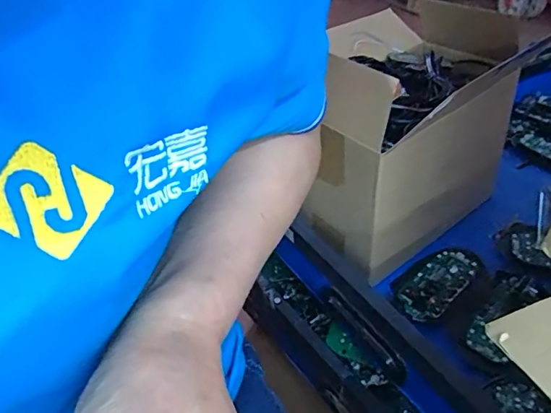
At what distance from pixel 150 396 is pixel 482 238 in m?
0.488

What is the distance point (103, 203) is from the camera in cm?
12.5

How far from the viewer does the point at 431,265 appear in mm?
517

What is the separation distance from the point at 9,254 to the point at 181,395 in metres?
0.066

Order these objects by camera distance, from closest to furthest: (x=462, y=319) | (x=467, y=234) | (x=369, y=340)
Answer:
(x=369, y=340)
(x=462, y=319)
(x=467, y=234)

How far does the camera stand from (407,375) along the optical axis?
1.289 ft

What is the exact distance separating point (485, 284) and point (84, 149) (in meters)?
0.457

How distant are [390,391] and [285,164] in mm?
306

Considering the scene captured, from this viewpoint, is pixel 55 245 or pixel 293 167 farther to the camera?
pixel 293 167

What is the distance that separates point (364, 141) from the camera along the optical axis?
15.93 inches

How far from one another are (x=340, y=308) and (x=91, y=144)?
35.3 cm

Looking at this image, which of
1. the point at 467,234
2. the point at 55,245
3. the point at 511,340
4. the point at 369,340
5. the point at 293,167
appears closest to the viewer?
the point at 55,245

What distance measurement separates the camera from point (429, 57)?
51.6 centimetres

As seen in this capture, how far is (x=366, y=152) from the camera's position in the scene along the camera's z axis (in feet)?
1.340

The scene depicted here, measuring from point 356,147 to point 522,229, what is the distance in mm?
261

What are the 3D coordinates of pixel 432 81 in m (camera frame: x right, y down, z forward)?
(0.158, -0.125, 0.486)

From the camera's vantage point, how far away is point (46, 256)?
12.2 cm

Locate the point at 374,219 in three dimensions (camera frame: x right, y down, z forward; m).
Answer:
(0.091, 0.012, 0.444)

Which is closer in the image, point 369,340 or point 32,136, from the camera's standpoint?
point 32,136

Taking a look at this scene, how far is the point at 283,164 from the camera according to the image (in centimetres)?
28.0

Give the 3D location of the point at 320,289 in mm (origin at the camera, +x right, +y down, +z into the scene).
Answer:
(45, 82, 477)

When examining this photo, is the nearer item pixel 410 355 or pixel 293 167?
pixel 293 167

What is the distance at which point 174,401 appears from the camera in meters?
0.146
